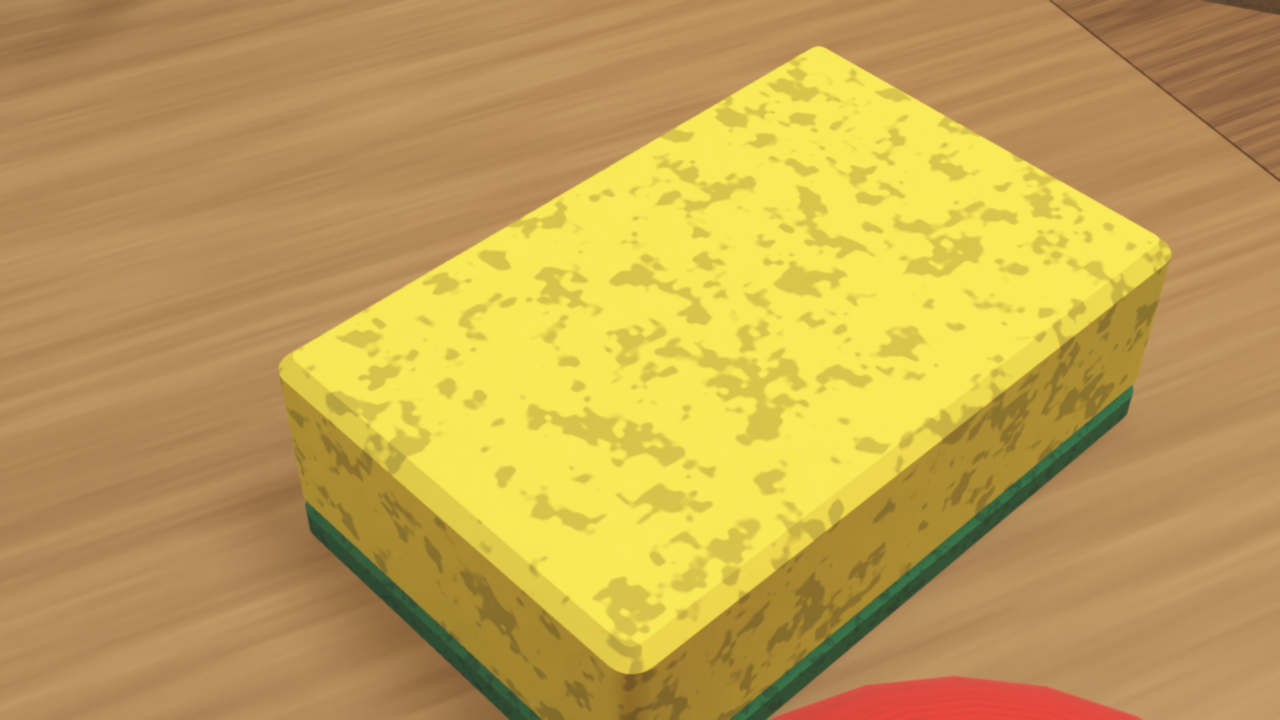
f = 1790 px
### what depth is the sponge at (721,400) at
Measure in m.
Around 0.214 m

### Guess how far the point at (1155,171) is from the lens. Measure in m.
Around 0.298 m

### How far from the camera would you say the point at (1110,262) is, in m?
Around 0.232 m

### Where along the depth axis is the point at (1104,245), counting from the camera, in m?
Around 0.234 m

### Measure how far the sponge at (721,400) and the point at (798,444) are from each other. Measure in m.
Around 0.011 m

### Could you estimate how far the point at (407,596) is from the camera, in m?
Around 0.227 m

